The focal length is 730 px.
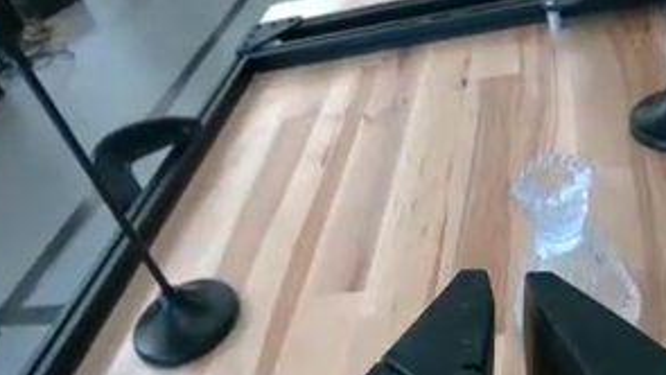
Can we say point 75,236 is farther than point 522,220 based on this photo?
Yes

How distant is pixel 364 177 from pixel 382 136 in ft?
0.178

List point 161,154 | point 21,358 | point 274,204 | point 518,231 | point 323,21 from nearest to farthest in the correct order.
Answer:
point 518,231, point 274,204, point 161,154, point 323,21, point 21,358

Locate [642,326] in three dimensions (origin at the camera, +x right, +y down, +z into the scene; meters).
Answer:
(0.162, 0.073, 0.364)

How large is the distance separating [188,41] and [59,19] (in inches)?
53.81

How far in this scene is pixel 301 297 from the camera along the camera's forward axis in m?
0.477

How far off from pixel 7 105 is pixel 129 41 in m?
0.647

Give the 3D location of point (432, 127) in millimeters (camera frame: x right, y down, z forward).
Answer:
(82, -49, 591)

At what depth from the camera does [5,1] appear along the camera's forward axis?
14.75 inches

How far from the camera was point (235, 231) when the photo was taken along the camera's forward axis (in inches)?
22.17

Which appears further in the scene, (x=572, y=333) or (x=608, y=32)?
(x=608, y=32)

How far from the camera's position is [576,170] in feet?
1.119

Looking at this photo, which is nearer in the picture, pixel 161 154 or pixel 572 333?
pixel 572 333

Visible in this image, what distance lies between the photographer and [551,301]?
9.0 cm

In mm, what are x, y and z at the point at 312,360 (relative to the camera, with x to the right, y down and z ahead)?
(-10, 100, 429)

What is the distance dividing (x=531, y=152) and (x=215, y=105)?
0.328 m

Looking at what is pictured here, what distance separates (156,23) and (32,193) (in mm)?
1427

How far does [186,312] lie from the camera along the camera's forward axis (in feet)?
1.579

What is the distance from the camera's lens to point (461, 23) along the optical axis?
0.704 meters

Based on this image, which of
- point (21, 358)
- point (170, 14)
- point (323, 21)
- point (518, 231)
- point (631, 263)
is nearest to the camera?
point (631, 263)

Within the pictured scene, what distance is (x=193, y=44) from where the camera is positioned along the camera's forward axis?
3.621 metres

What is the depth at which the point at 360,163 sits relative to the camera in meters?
0.582

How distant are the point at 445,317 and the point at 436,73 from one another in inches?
23.28
